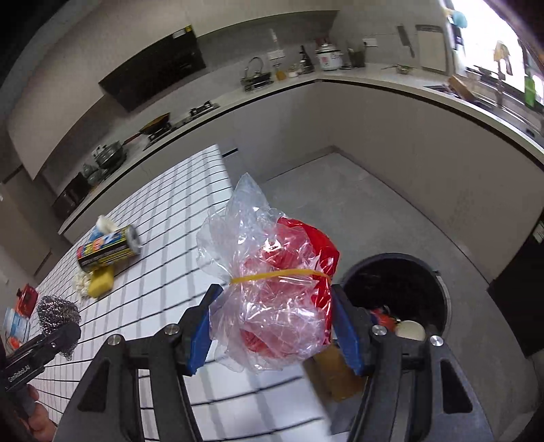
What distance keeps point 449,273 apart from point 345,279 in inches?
38.81

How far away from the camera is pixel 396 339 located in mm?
64

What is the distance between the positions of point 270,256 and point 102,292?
357 mm

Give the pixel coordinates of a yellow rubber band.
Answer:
(282,273)

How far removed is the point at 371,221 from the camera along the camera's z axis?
127.7 centimetres

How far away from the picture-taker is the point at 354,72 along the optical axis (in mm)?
1145

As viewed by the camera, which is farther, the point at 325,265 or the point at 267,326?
the point at 325,265

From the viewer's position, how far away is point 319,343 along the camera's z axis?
0.083 m

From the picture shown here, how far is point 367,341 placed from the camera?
0.219ft

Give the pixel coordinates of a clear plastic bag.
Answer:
[269,289]

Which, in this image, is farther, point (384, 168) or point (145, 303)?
point (384, 168)

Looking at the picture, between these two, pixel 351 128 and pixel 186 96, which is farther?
pixel 186 96

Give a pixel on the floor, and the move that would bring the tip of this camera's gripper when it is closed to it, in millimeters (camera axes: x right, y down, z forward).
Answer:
(374, 204), offset (718, -250, 1227)

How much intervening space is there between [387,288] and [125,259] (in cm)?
56.7

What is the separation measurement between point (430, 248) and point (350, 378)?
97.7cm

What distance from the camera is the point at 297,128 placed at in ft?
5.427

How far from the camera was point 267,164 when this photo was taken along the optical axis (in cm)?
181.0

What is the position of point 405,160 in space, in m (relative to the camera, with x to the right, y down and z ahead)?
(0.827, -0.461, 1.061)

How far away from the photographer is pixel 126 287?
10.39 inches

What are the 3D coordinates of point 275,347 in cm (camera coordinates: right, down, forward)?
(0.1, 5.0, 8.2)
